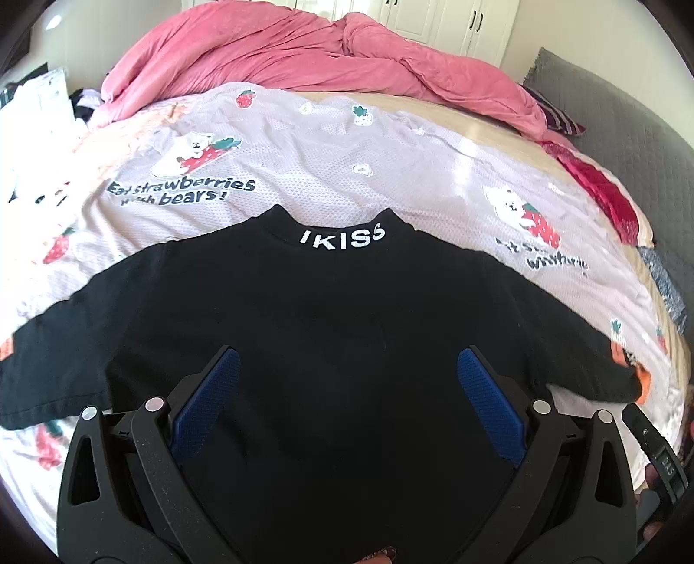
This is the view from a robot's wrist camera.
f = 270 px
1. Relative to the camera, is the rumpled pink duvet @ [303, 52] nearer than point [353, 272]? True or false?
False
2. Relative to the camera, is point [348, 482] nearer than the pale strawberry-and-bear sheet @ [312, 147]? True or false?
True
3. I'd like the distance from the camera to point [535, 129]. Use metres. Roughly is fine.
~0.78 m
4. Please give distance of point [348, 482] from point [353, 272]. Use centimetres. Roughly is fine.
~19 cm
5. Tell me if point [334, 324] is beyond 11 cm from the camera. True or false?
True
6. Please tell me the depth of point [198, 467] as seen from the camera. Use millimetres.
~129 mm
